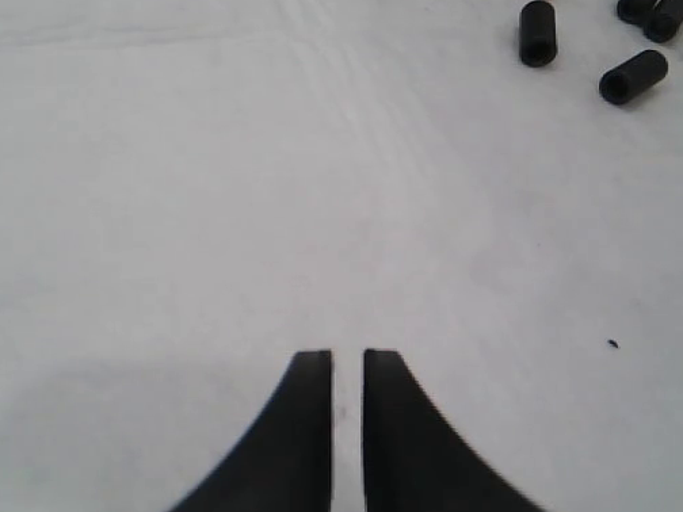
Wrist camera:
Which is closest to the camera between pixel (573, 23) and pixel (182, 301)? -> pixel (182, 301)
Estimate the camera's range to pixel (86, 157). Measure in m. -> 0.251
Tell me the distance from the viewpoint to pixel (287, 202). Measure in m. -> 0.258
How far away from the viewer does pixel (149, 237) sit (m)? -> 0.237
